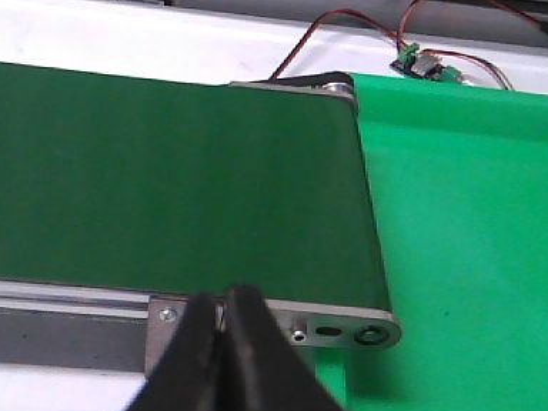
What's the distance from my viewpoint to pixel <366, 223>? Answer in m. 0.355 m.
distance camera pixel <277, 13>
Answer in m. 0.583 m.
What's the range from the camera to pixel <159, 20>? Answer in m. 0.553 m.
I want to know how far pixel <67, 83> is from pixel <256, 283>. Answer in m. 0.161 m.
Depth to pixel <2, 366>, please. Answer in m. 0.342 m.
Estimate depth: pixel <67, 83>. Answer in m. 0.382 m.
